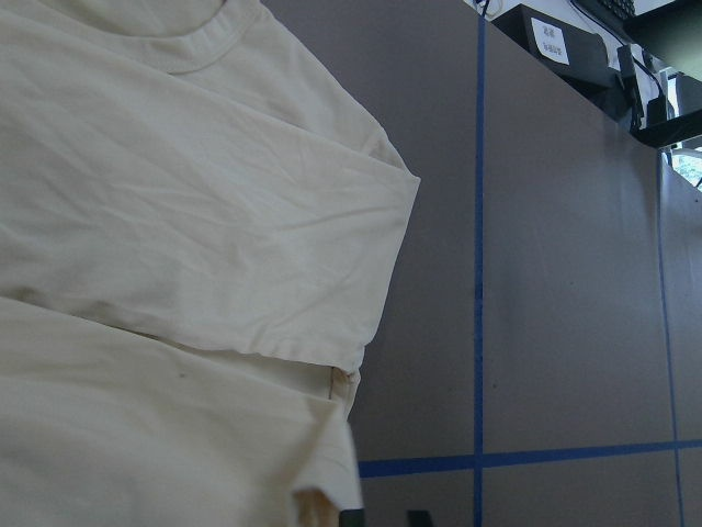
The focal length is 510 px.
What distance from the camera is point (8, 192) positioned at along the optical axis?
215 mm

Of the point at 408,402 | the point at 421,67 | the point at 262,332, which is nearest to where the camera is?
the point at 262,332

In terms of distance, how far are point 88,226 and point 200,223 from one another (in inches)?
2.11

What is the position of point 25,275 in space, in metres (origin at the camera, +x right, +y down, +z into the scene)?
(-0.137, 0.004, 0.214)

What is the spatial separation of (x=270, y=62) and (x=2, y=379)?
0.733 ft

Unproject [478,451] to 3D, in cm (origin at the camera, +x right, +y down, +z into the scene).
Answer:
(9.7, 14.1, 38.9)

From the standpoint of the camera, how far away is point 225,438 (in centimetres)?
25.7

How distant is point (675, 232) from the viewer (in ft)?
2.44

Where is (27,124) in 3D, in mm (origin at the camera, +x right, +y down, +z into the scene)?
(-143, -63, 225)

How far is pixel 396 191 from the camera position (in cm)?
36.1

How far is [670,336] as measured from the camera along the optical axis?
0.68 meters

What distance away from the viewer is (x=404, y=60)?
1.318 feet

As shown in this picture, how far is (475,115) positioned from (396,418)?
274 millimetres

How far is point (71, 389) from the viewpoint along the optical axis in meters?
0.22

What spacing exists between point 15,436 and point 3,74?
0.506ft

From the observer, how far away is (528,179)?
1.632 ft

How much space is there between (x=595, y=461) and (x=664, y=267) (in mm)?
333

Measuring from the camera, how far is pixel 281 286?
11.46 inches

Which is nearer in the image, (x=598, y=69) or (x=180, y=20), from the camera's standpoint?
(x=180, y=20)

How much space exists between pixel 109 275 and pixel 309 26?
21.4 centimetres

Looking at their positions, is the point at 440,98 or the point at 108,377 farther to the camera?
the point at 440,98

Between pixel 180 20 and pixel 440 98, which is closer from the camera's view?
pixel 180 20

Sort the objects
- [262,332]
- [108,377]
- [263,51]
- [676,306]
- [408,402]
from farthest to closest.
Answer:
[676,306] > [408,402] > [263,51] > [262,332] > [108,377]
